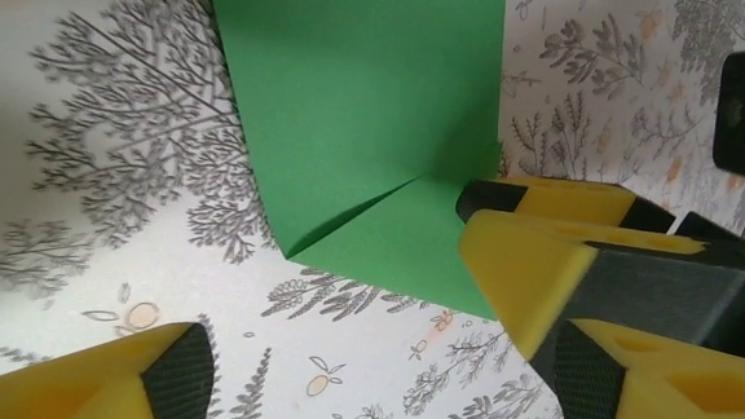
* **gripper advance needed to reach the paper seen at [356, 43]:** 7 centimeters.
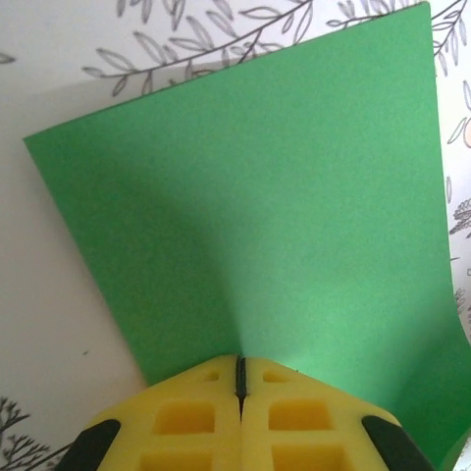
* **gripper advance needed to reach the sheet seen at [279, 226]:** 1 centimeter.
